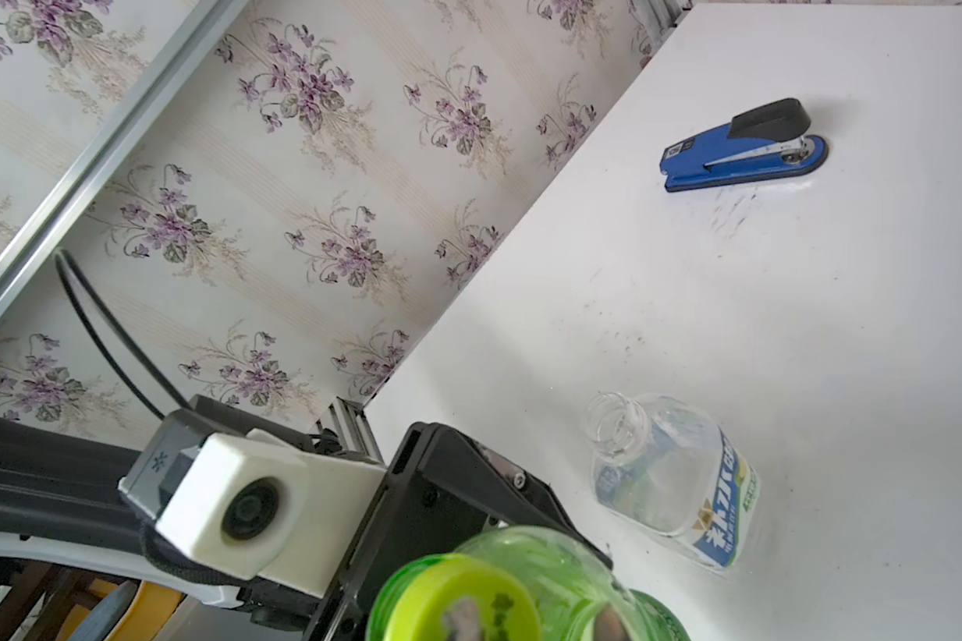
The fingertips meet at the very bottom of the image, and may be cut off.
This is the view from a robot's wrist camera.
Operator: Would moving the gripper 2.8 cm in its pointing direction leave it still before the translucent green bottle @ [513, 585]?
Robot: no
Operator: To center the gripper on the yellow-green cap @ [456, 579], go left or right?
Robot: left
